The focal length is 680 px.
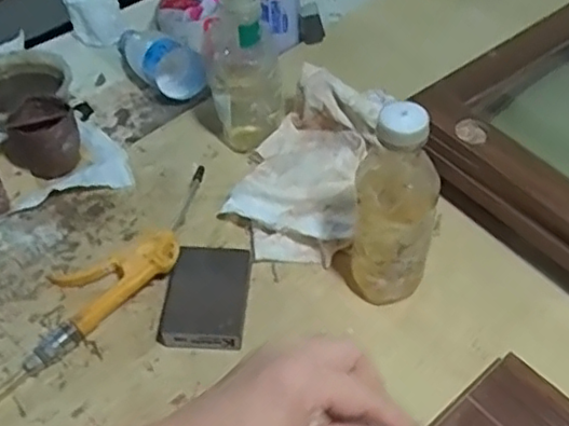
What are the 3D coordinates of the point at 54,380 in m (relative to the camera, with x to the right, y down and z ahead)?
(-0.202, 0.148, 0.610)

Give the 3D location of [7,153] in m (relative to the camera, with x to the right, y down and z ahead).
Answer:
(-0.311, -0.066, 0.792)

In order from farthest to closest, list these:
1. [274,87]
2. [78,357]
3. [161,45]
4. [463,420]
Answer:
[161,45]
[274,87]
[78,357]
[463,420]

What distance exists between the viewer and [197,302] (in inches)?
25.02

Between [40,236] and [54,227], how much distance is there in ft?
0.06

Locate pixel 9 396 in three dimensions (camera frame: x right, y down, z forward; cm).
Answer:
(-23.6, 15.9, 59.7)

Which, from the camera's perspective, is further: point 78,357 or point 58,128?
point 58,128

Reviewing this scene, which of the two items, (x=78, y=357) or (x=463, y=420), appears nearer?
(x=463, y=420)

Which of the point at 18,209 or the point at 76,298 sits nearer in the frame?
the point at 76,298

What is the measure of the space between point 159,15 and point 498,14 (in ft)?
1.50

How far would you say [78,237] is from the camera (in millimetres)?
712

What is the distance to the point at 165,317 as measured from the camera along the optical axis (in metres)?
0.63

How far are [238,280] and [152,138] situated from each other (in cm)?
25.1

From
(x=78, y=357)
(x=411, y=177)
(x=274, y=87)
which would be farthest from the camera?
(x=274, y=87)

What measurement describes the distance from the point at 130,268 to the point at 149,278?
21 millimetres

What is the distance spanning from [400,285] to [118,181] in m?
0.34

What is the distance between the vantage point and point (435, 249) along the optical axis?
0.69 metres

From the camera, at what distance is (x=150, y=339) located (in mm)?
628

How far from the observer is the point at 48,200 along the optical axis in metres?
0.74

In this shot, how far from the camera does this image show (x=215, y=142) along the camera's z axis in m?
0.81

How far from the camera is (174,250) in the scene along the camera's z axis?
0.67 meters

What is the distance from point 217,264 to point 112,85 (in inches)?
14.09

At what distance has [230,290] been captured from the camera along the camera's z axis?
64.0 centimetres
